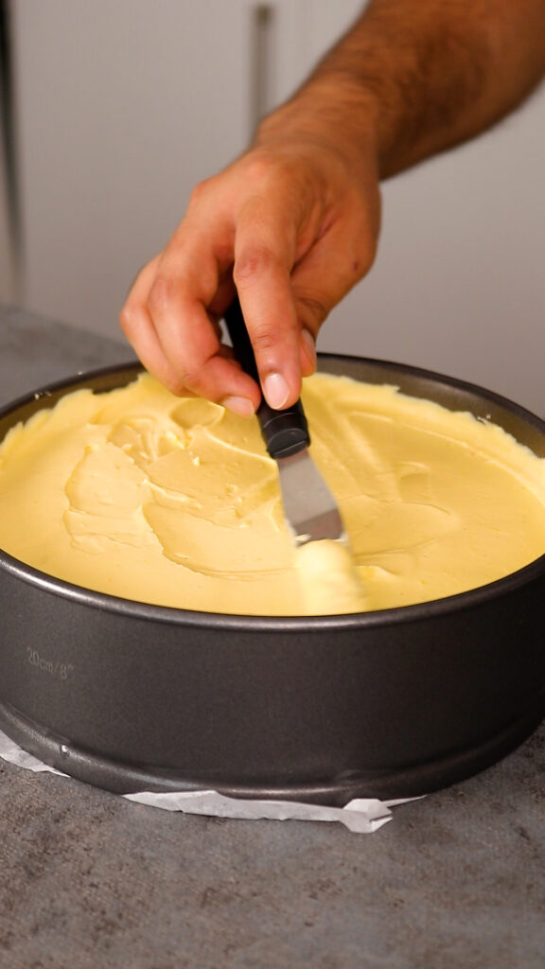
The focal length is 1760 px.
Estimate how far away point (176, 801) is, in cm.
57.4
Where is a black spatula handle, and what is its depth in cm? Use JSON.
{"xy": [270, 419], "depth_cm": 64.2}
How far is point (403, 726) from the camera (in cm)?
56.2
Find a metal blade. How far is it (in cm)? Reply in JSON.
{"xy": [307, 500], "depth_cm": 61.3}
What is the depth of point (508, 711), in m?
0.586
